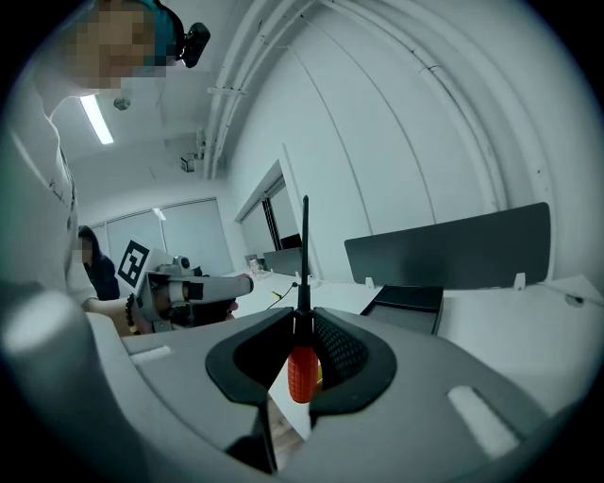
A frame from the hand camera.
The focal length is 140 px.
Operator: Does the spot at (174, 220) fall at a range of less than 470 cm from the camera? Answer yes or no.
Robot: yes
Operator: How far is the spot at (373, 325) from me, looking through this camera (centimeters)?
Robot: 7.1 cm
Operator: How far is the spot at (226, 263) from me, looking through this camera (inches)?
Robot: 102.0 in
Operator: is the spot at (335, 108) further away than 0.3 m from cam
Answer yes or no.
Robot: yes
